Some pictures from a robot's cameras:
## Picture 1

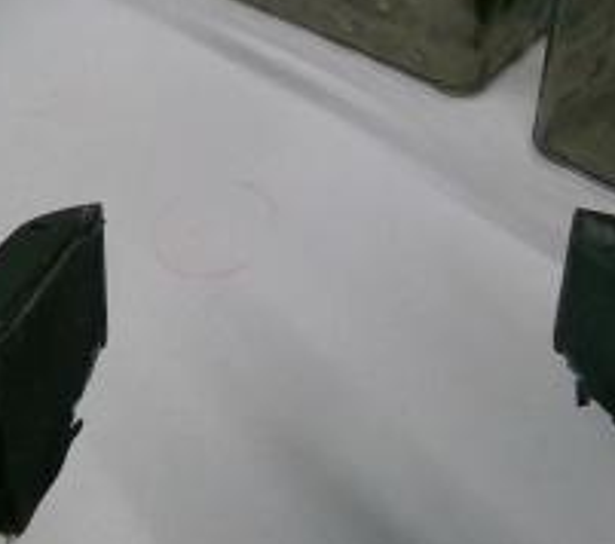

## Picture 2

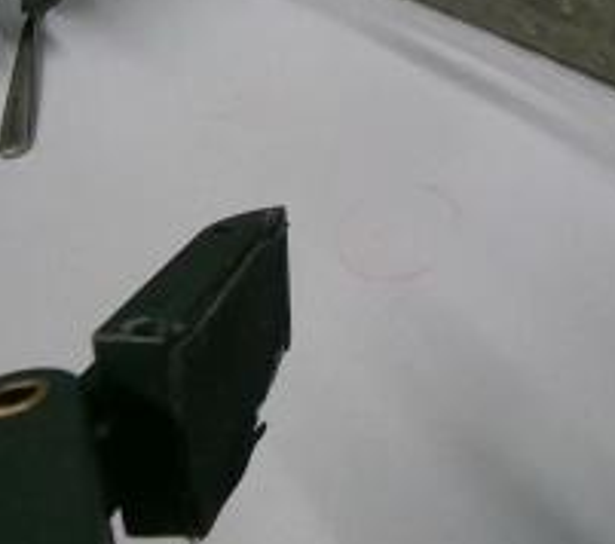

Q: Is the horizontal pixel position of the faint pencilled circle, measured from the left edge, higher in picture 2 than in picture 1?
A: yes
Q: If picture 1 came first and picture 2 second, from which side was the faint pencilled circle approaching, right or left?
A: left
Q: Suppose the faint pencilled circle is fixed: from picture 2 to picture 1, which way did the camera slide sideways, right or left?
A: right
